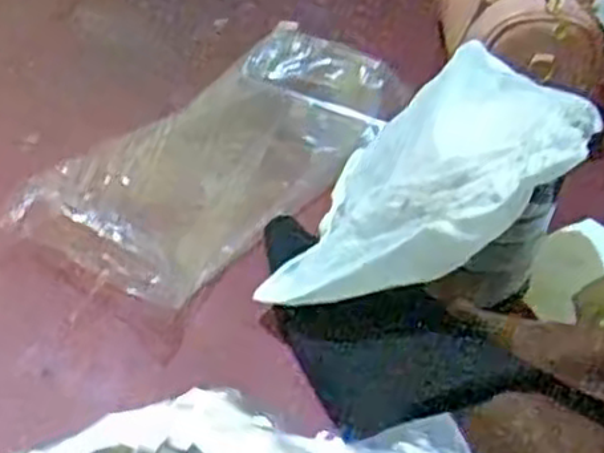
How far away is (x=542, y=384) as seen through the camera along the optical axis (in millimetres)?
621

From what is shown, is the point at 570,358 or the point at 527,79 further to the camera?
the point at 527,79

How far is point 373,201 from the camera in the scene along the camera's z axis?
674mm

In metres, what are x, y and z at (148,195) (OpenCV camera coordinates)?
(-0.135, -0.027, 0.814)

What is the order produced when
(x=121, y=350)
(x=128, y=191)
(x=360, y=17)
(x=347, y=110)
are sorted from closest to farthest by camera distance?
(x=121, y=350) < (x=128, y=191) < (x=347, y=110) < (x=360, y=17)

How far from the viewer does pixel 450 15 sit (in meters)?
1.060

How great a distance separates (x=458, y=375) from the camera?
2.083 ft

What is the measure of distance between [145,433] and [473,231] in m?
0.262

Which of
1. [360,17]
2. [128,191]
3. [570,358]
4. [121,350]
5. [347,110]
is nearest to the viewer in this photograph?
[570,358]

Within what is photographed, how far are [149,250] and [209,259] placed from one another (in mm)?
67

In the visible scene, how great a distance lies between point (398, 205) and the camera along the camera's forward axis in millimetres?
669

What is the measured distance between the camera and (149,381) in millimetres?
691

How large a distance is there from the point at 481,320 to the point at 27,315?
343 mm

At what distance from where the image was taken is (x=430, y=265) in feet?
2.159

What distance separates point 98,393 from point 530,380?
304 mm

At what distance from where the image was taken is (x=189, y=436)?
0.616m

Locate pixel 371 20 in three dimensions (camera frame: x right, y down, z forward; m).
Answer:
(0.082, -0.246, 1.111)

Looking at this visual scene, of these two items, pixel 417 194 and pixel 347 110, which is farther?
pixel 347 110

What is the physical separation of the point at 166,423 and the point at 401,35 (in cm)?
62.2

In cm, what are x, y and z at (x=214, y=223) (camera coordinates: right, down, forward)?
(-7.8, -0.2, 83.0)

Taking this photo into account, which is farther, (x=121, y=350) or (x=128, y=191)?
(x=128, y=191)

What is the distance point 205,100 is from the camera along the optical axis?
930 millimetres

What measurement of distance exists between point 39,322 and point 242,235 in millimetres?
205
